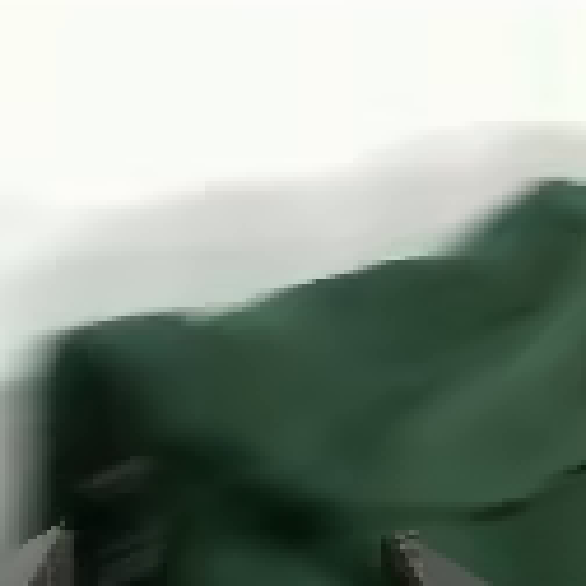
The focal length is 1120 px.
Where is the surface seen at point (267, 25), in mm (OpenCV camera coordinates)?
(-7, -76, 325)

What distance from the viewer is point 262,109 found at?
0.330m

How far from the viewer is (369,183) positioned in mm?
364

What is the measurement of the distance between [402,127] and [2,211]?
14.7 centimetres

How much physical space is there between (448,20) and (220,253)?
0.118 meters

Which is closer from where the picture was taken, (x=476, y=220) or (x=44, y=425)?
(x=44, y=425)

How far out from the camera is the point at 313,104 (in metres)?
0.343

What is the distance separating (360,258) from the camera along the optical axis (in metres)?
0.362

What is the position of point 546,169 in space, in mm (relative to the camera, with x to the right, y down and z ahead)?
(94, -45, 425)

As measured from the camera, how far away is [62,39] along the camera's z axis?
0.281 meters

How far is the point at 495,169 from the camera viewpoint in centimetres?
40.6

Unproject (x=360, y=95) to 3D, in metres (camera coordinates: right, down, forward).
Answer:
(0.021, -0.061, 0.356)

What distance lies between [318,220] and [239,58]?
2.27 inches

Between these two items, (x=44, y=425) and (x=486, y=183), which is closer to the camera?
(x=44, y=425)

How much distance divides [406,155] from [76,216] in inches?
5.01

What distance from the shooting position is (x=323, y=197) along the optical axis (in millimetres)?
351

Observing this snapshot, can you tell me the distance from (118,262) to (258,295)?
0.161 ft

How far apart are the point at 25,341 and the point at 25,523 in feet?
0.158

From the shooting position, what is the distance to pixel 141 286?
308 mm

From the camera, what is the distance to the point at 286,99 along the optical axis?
33.5 cm

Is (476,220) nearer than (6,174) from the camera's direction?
No
